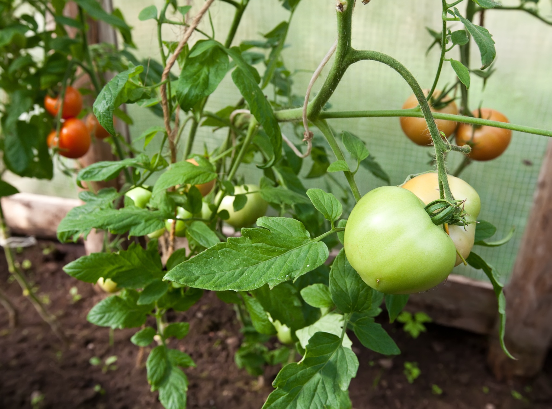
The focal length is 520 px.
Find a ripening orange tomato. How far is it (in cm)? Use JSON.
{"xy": [420, 123], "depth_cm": 59.9}
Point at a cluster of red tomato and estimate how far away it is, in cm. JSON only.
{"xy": [464, 132], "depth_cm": 63.6}
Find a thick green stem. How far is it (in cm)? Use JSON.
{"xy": [424, 108], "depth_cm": 37.3}
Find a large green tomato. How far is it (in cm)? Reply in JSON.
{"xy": [397, 242], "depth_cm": 34.0}
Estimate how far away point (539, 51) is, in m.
0.87
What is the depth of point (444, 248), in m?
0.34
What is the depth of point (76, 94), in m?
0.78
